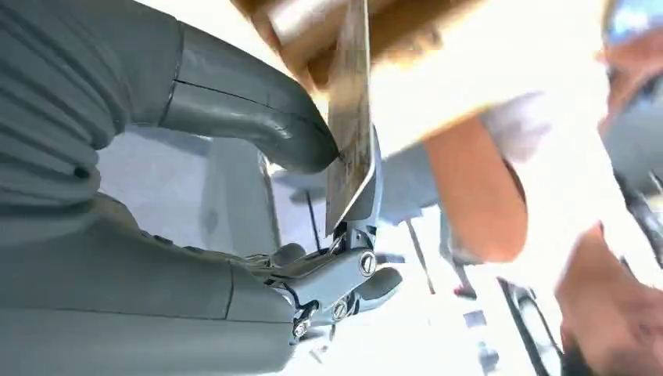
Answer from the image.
<question>Estimate the distance between the camera and the spot at x=478, y=63.</question>
<answer>Relative to the camera, the spot at x=478, y=63 sits at a depth of 44.2 centimetres.</answer>
<question>How far away from the viewer does the spot at x=548, y=29 sit?</question>
<answer>The distance from the camera to the spot at x=548, y=29 comes out to 41.3 centimetres.</answer>
<question>What is the depth value of the spot at x=423, y=113?</question>
<answer>The distance between the lens and the spot at x=423, y=113 is 52.3 centimetres.</answer>
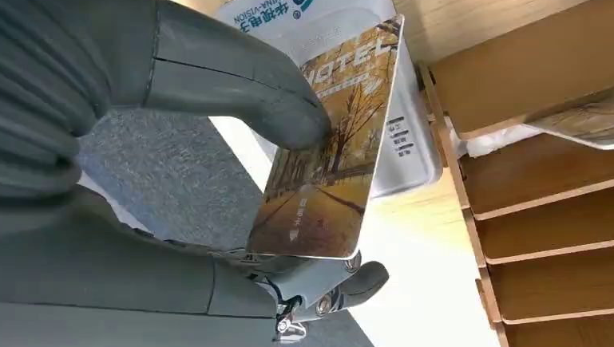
<question>Estimate the distance between the camera and the spot at x=594, y=31.</question>
<answer>Relative to the camera, the spot at x=594, y=31 sits at a depth of 13.2 centimetres.</answer>
<question>How far away from the viewer does the spot at x=181, y=150 sit?</question>
<answer>The distance from the camera to the spot at x=181, y=150 comes out to 121.7 centimetres.</answer>
<question>What is the depth value of the spot at x=606, y=52?</question>
<answer>The distance between the lens and the spot at x=606, y=52 is 11.9 centimetres.</answer>
